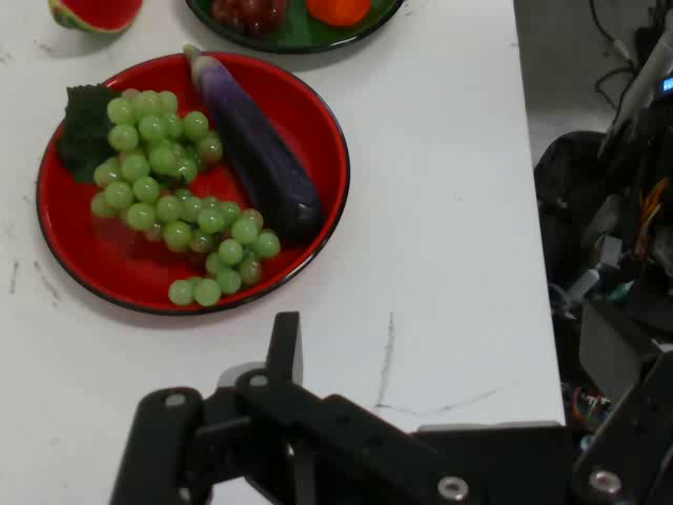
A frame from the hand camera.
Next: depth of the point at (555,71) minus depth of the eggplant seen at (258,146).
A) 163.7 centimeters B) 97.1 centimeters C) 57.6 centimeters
B
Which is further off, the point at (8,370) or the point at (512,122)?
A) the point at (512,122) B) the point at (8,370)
A
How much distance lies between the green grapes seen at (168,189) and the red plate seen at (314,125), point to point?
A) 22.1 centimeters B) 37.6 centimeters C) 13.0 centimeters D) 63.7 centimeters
C
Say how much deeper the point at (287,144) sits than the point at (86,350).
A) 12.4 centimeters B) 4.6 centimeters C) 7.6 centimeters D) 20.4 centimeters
C
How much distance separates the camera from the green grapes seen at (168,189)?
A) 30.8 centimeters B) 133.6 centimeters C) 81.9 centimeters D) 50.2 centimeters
D
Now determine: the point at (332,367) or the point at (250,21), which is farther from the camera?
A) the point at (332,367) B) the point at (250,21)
B
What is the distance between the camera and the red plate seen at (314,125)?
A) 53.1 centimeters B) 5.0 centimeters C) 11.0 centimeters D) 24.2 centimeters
A
